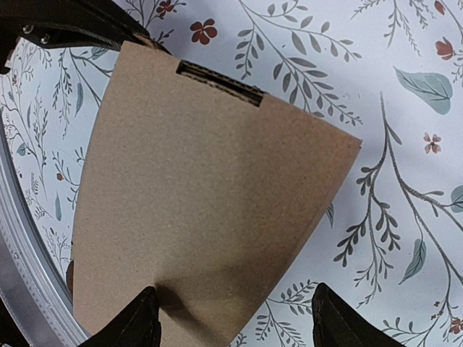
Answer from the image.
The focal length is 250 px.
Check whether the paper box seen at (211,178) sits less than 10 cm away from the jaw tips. Yes
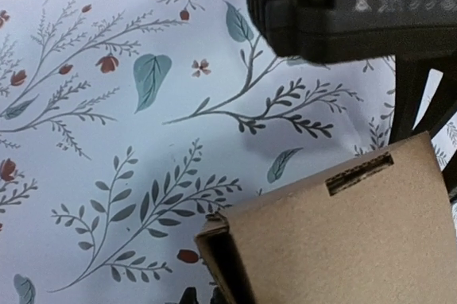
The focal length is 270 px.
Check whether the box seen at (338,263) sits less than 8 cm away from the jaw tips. Yes
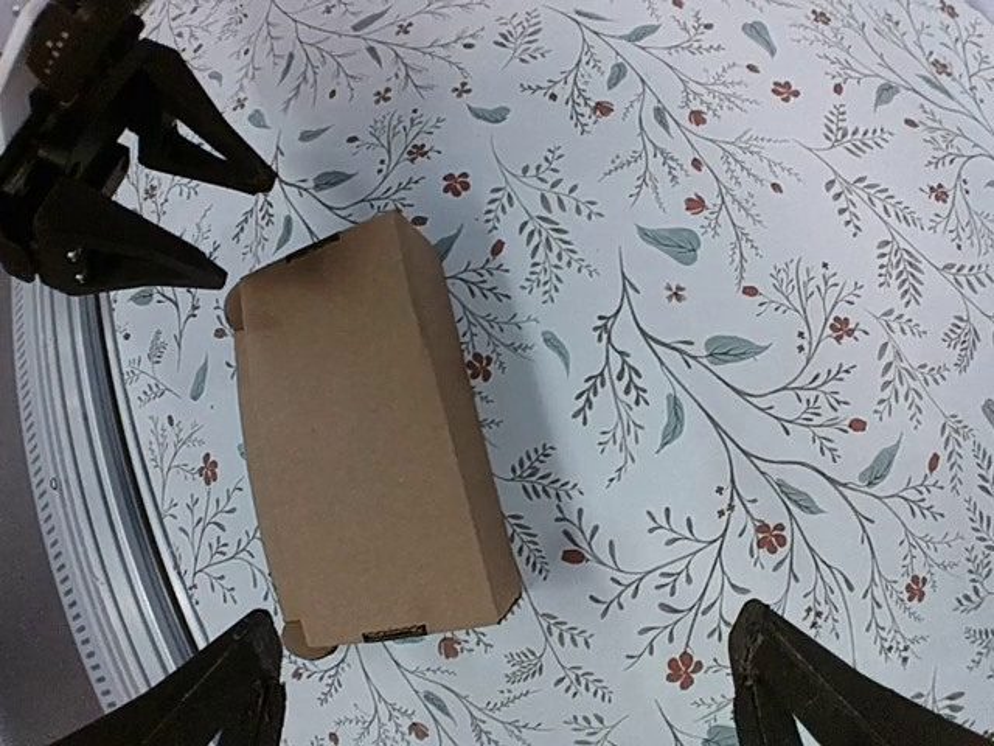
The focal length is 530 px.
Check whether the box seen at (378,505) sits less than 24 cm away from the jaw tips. Yes
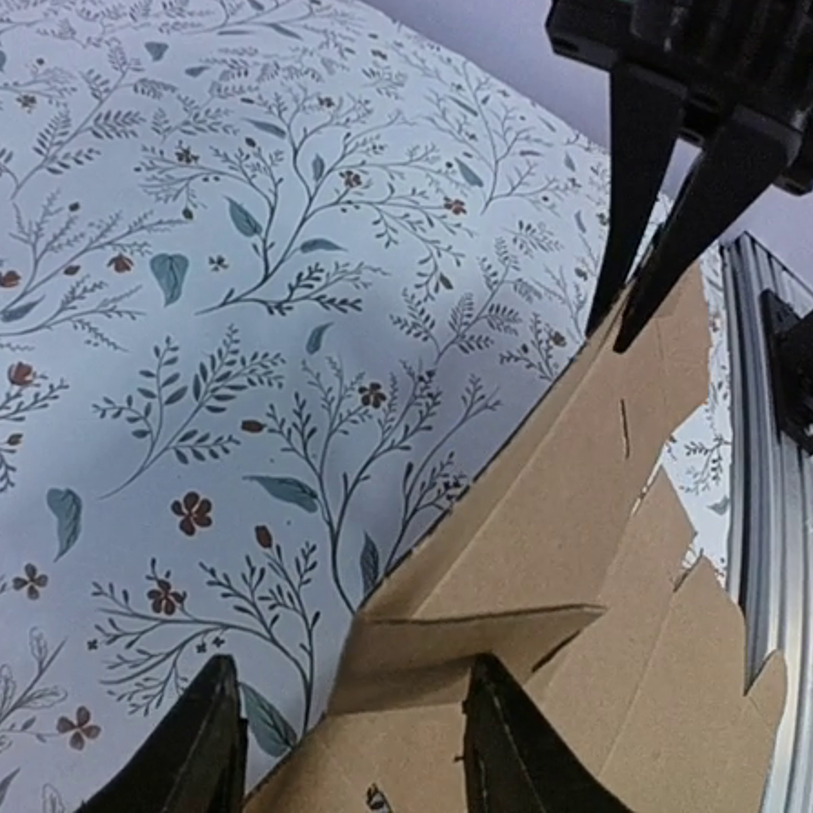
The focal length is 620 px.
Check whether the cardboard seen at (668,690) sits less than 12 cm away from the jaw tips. No
